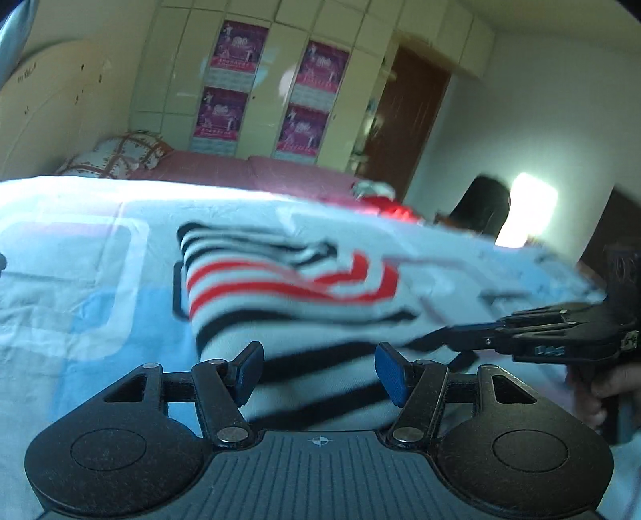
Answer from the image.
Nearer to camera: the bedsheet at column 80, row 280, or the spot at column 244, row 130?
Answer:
The bedsheet at column 80, row 280
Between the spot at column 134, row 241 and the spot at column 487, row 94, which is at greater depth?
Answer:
The spot at column 487, row 94
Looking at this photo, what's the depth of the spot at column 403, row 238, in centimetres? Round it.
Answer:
Roughly 60 cm
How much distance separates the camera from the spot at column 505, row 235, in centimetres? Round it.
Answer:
Roughly 258 cm
